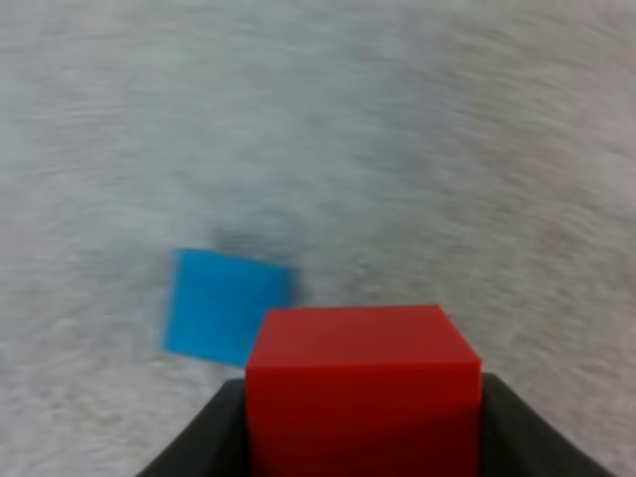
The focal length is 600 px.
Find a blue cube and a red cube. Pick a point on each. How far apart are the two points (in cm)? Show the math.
Blue cube: pixel (224, 305), depth: about 23.5 cm
Red cube: pixel (363, 382), depth: about 9.7 cm
Offset in the image plane: about 4.5 cm
Depth offset = 23.5 - 9.7 = 13.8 cm
Distance = sqrt(offset in the image plane^2 + depth offset^2) = sqrt(4.5^2 + 13.8^2) = 14.5 cm
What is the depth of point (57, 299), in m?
0.27
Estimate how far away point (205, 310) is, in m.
0.24
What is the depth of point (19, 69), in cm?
27.5
